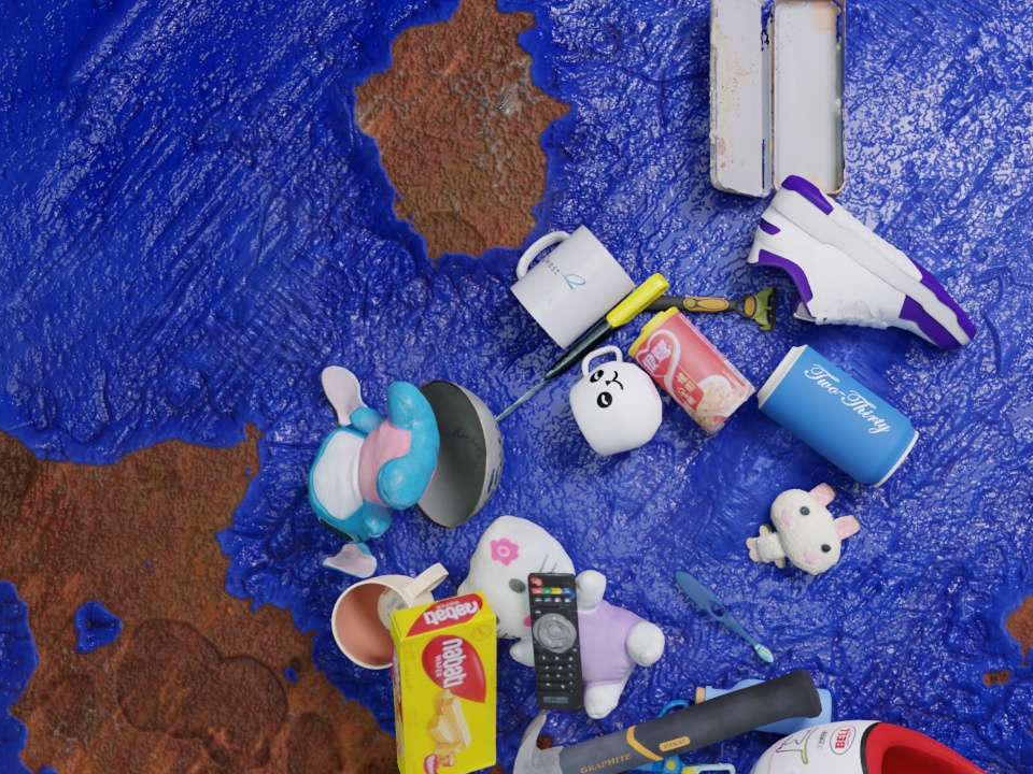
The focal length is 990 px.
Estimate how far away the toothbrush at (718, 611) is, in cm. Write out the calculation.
Opposite edges: (676, 572), (769, 663)
Real size across the view ≈ 13.2 cm
Apparent size = √((769 - 676)² + (663 - 572)²) = 130 px
Distance = focal length × real size / apparent size = 990 × 13.2 / 130 = 100.5 cm
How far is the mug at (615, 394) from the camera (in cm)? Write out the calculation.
Opposite edges: (589, 352), (637, 448)
Real size across the view ≈ 10.8 cm
Apparent size = √((637 - 589)² + (448 - 352)²) = 107 px
Distance = focal length × real size / apparent size = 990 × 10.8 / 107 = 99.9 cm
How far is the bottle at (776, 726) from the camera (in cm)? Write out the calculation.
Opposite edges: (697, 695), (832, 715)
Real size across the view ≈ 13.5 cm
Apparent size = √((832 - 697)² + (715 - 695)²) = 136 px
Distance = focal length × real size / apparent size = 990 × 13.5 / 136 = 98.3 cm
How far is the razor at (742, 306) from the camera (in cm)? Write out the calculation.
Opposite edges: (644, 309), (775, 309)
Real size across the view ≈ 13.5 cm
Apparent size = 775 - 644 = 131 px
Distance = focal length × real size / apparent size = 990 × 13.5 / 131 = 102.0 cm
